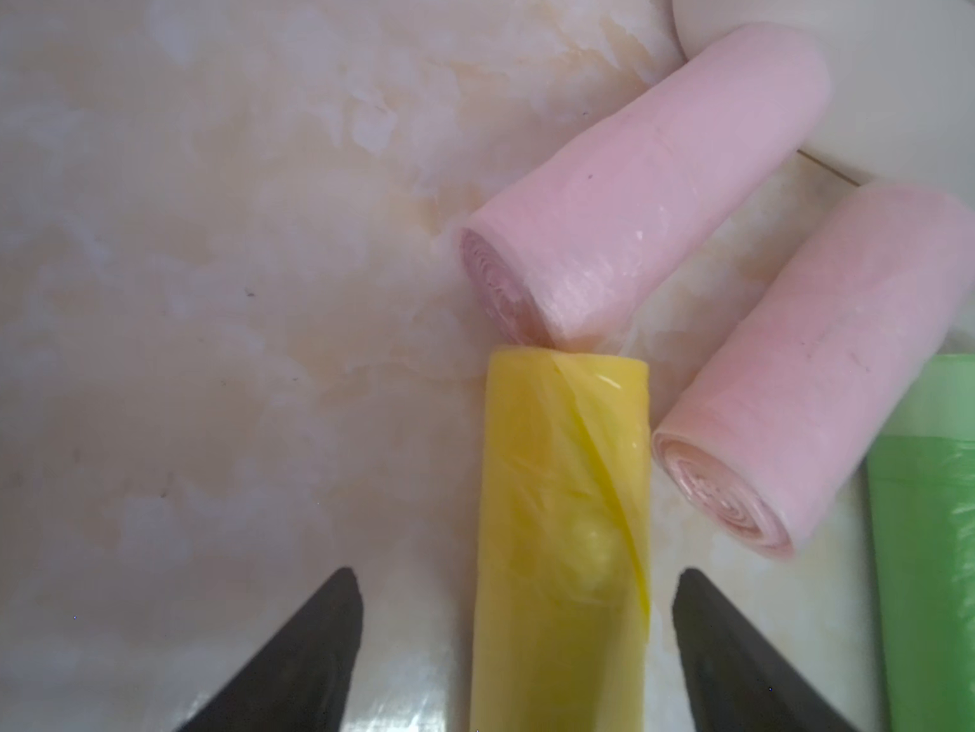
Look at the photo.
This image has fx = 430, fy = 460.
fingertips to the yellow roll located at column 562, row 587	12 millimeters.
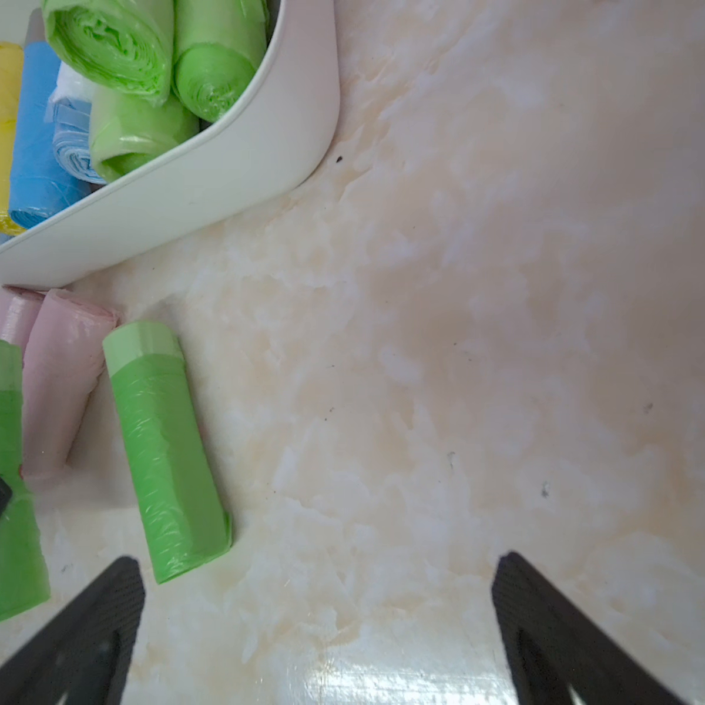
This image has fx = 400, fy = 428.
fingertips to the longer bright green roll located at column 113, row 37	227 millimeters.
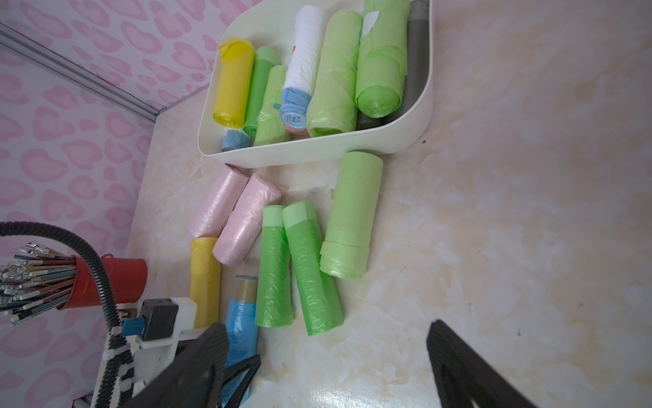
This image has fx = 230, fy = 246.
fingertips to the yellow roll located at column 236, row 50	428 millimeters.
